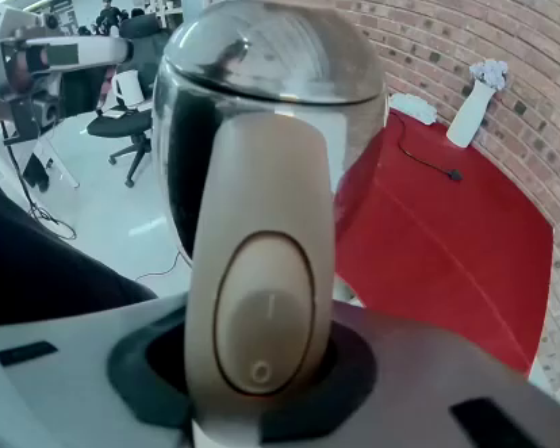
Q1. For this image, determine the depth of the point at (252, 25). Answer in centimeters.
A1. I'd estimate 5.3 centimeters.

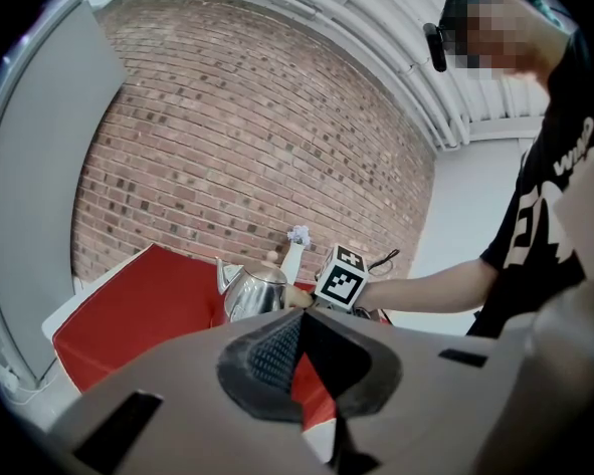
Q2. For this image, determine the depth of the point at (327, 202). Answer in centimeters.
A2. I'd estimate 89.3 centimeters.

